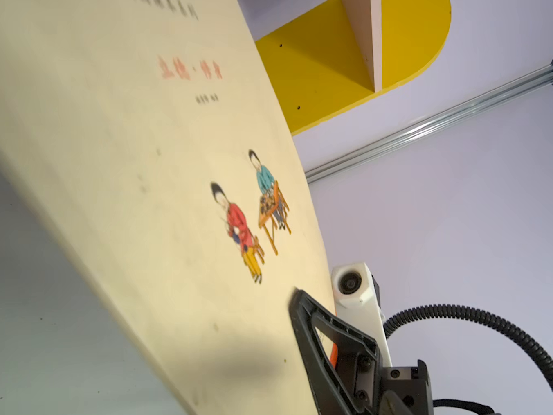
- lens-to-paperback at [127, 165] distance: 5.8 centimeters
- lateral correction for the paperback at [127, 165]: left: 3.7 centimeters
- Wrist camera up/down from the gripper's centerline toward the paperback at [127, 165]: up
